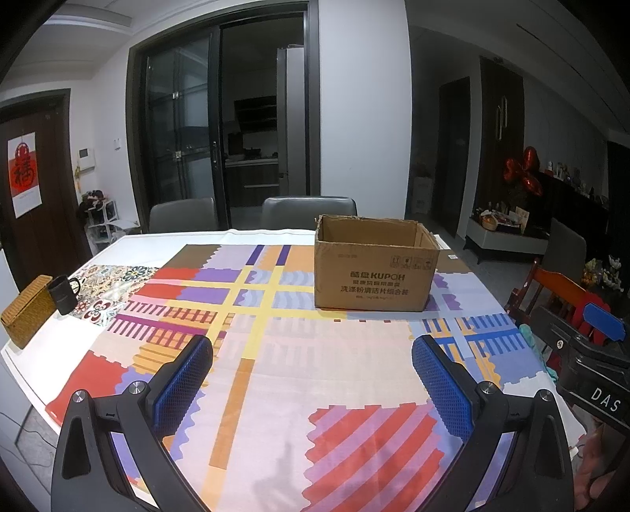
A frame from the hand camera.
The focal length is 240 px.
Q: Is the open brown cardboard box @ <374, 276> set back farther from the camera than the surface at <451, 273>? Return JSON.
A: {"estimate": false}
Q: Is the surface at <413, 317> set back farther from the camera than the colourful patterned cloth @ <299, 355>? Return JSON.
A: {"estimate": true}
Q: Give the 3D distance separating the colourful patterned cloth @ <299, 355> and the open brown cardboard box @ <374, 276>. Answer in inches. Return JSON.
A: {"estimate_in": 7.6}
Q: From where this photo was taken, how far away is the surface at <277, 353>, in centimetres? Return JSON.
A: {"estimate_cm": 38.8}
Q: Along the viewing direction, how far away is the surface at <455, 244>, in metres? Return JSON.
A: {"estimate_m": 2.499}
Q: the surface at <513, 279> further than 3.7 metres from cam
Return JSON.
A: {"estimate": false}
